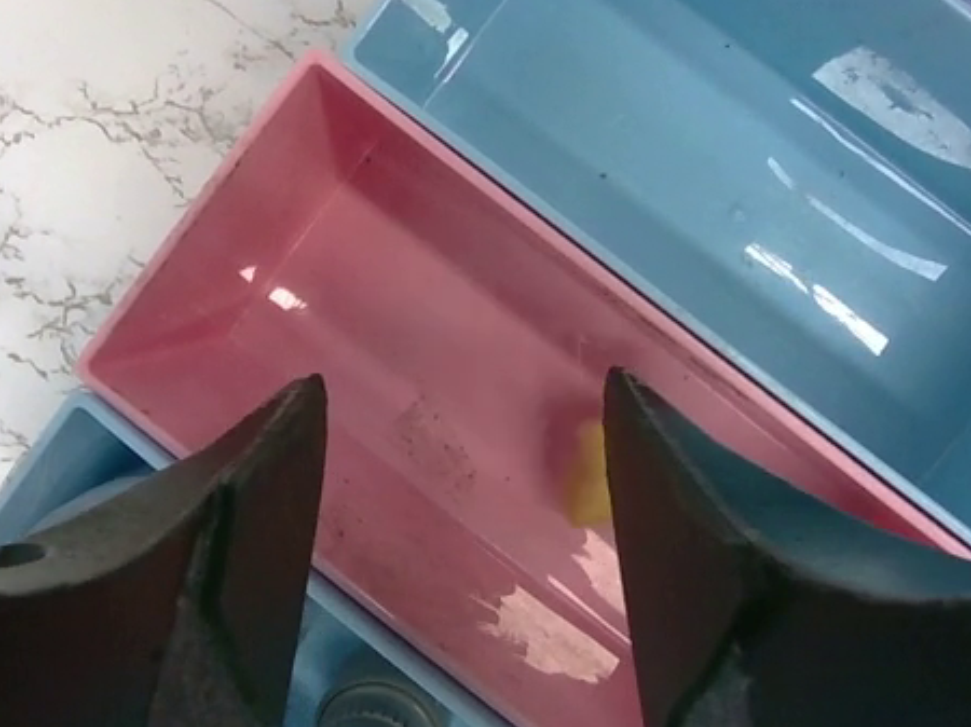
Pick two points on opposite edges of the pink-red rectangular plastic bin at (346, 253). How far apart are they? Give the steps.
True size ≈ 7.2 cm
Edges: (390, 622), (641, 298)
Size in the image = √((641 - 390)² + (622 - 298)²) = 410 px
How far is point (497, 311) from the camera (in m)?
0.216
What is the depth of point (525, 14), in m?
0.215
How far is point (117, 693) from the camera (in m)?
0.062
